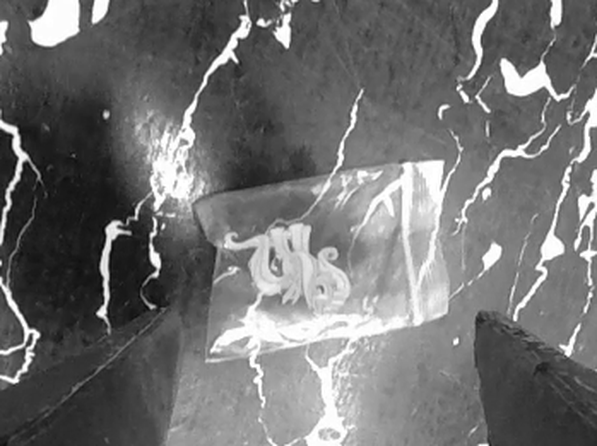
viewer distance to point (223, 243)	15.0 centimetres
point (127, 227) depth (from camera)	14.5 centimetres
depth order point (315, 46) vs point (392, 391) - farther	point (392, 391)
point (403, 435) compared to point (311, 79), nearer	point (311, 79)
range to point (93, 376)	9.9 centimetres
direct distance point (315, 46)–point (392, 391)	9.5 centimetres
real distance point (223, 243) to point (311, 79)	4.2 centimetres
